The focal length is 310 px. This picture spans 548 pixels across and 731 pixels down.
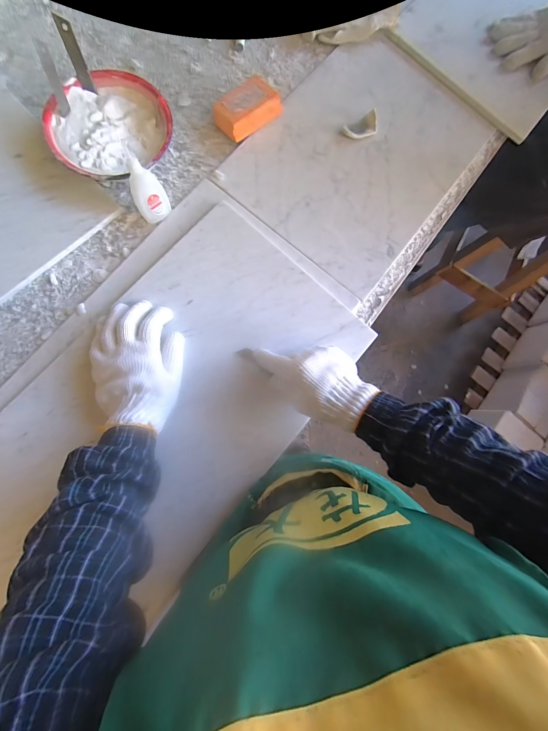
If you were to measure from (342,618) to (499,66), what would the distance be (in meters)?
0.821

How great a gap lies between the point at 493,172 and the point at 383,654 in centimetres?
103.7

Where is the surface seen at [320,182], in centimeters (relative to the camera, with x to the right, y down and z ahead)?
(7.4, -28.8, 48.0)

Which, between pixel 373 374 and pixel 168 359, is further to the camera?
pixel 373 374

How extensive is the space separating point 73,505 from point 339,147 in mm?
591

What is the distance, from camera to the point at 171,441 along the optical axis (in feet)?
1.313

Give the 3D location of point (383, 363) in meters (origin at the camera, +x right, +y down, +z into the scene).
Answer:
(0.474, -0.007, 1.318)

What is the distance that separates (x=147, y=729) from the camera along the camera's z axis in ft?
0.473

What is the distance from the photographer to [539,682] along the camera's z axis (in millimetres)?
125

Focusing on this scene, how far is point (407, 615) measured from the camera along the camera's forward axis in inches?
6.36

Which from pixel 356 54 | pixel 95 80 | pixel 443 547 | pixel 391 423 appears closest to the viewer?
pixel 443 547

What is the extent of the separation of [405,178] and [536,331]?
104.2cm

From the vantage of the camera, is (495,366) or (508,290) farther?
(495,366)

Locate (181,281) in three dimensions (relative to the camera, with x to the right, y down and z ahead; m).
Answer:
(-0.131, -0.118, 0.430)

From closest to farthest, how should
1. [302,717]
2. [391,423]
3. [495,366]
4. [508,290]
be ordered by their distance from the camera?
[302,717], [391,423], [508,290], [495,366]

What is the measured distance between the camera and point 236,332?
16.80 inches

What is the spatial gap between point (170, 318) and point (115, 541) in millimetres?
261

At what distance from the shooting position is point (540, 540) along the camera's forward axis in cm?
22.7

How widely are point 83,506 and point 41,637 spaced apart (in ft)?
0.283

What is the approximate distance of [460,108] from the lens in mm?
523

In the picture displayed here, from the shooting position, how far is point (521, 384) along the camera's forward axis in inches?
42.36

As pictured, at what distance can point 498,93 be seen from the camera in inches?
20.76

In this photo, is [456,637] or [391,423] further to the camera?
[391,423]
